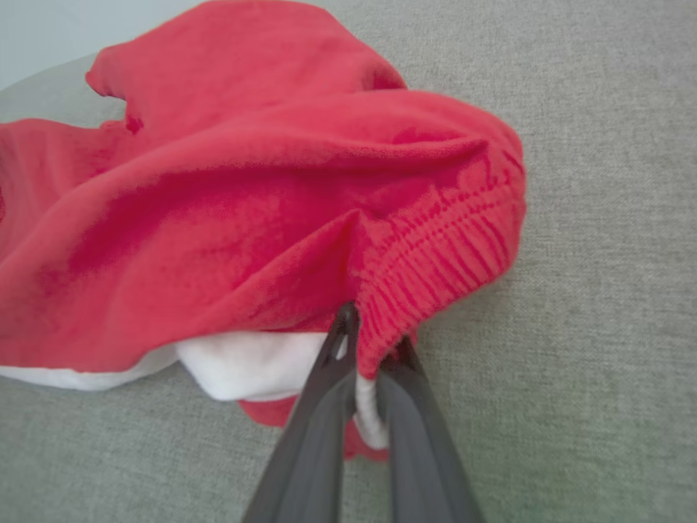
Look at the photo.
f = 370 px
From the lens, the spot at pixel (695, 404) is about 0.080 m away.
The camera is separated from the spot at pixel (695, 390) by 0.081 m.
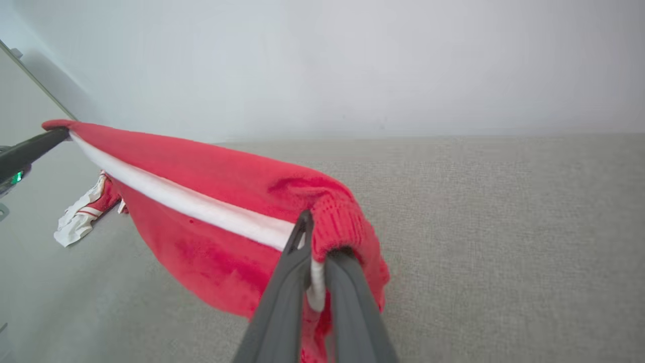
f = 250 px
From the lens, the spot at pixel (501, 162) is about 0.280 m away.
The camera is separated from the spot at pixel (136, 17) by 0.599 m.
